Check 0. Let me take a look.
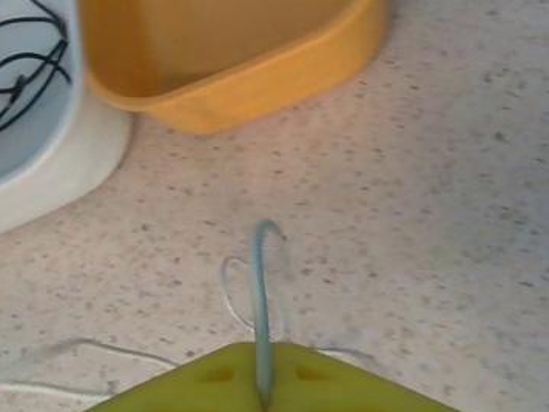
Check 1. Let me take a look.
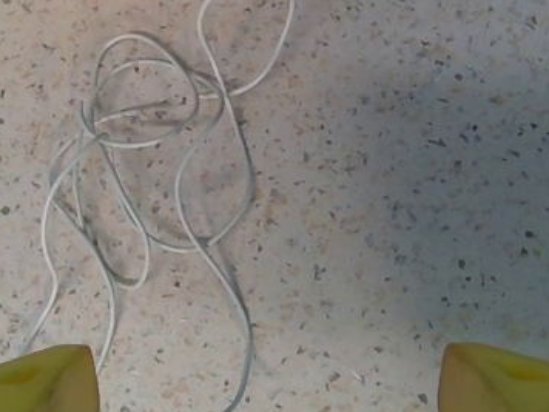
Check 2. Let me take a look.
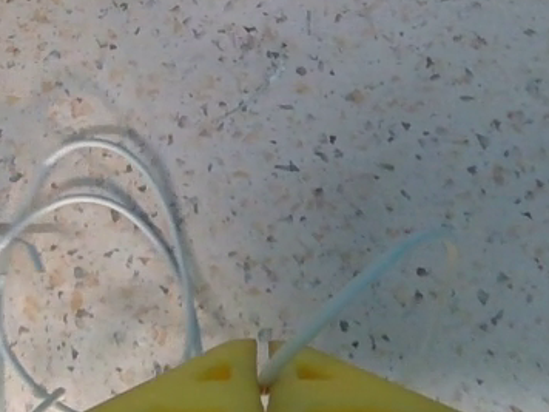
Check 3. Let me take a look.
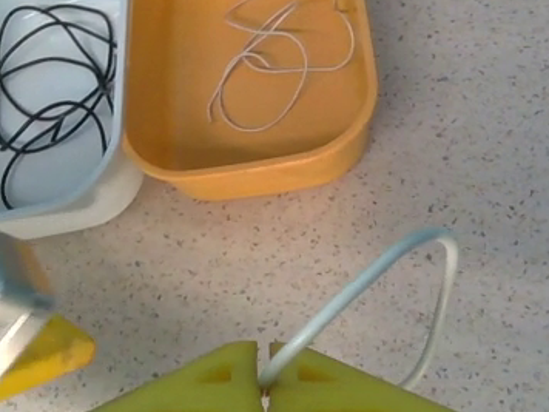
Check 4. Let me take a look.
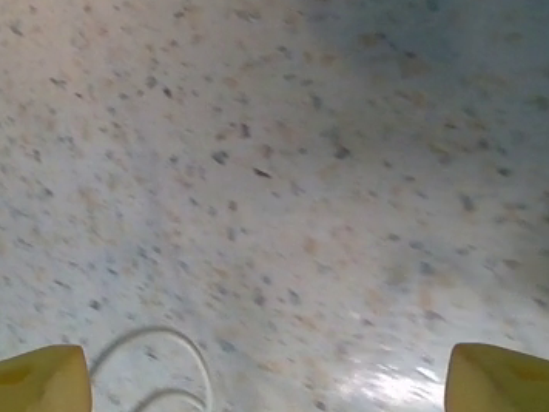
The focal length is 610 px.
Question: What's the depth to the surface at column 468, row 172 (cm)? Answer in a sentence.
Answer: The estimated depth of the surface at column 468, row 172 from the camera is 10.9 cm.

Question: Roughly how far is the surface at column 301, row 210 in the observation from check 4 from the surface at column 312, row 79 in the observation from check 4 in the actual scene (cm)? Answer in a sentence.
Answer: Taking depth into account, the surface at column 301, row 210 in the observation from check 4 and the surface at column 312, row 79 in the observation from check 4 are 2.8 cm apart.

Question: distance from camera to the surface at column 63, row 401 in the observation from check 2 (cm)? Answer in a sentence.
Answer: Judging by eye, the surface at column 63, row 401 in the observation from check 2 is 14.2 cm from the camera.

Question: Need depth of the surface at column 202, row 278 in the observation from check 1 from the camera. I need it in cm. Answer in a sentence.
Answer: The surface at column 202, row 278 in the observation from check 1 sits 20.2 cm from the camera.

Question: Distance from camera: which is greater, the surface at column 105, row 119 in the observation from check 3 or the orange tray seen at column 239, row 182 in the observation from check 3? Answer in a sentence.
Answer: Given the surface at column 105, row 119 in the observation from check 3 and the orange tray seen at column 239, row 182 in the observation from check 3, the farther one from the lens is the surface at column 105, row 119 in the observation from check 3.

